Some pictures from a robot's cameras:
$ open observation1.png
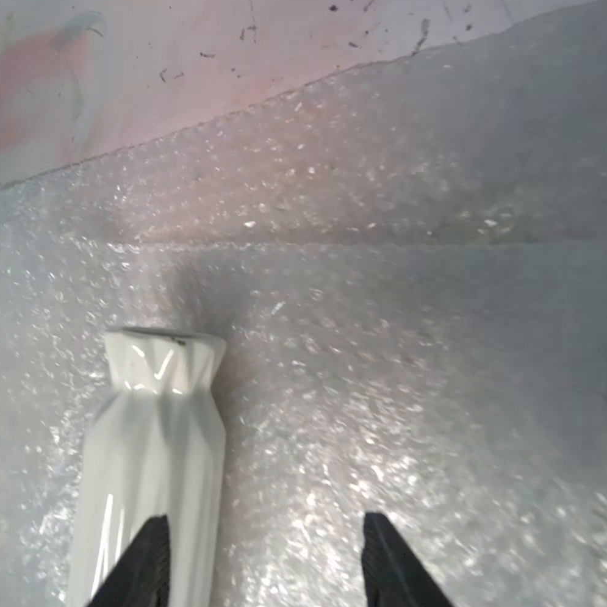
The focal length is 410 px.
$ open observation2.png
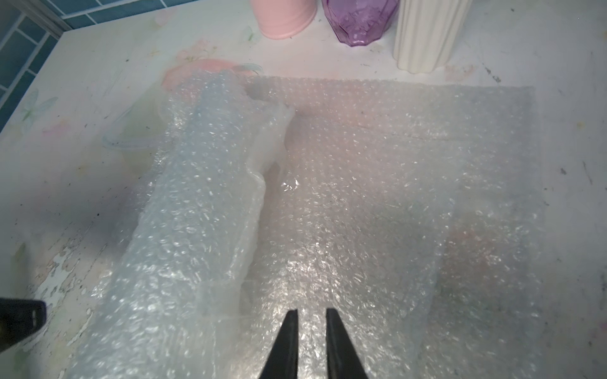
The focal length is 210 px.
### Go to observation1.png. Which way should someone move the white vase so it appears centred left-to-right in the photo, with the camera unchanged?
Right

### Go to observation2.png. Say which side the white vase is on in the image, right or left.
Right

